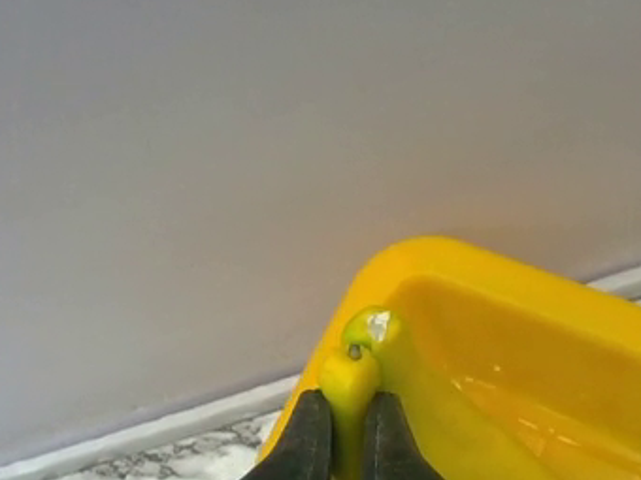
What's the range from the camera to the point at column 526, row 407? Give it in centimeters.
approximately 19.9 cm

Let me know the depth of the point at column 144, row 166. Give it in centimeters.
approximately 15.6 cm

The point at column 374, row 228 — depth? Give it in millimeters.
approximately 189 mm

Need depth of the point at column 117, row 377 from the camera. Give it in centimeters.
approximately 23.0 cm

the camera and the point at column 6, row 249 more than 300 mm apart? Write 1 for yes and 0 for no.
0

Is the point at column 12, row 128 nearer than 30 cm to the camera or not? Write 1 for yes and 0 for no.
1

